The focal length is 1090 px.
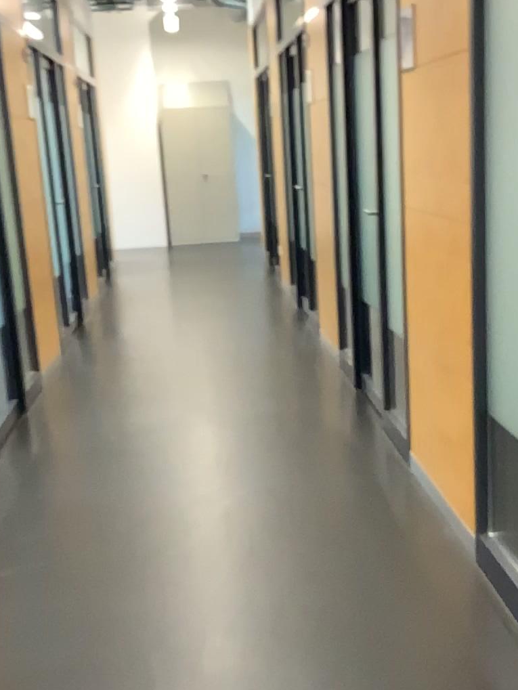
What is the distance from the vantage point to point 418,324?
3875 mm

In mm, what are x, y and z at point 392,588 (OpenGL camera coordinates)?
(410, -747, -3306)

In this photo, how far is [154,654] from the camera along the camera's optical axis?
9.70ft

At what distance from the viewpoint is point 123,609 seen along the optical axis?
3280mm

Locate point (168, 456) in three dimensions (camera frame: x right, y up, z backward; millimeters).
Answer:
(-400, -498, -4860)

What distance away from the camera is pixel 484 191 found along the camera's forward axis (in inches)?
120

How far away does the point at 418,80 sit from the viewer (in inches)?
144

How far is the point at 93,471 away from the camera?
15.5 ft

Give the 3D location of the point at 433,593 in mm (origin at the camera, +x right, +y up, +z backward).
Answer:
(527, -750, -3250)

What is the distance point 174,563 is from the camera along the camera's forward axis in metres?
3.62

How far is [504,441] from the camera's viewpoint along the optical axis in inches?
127

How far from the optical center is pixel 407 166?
381 cm
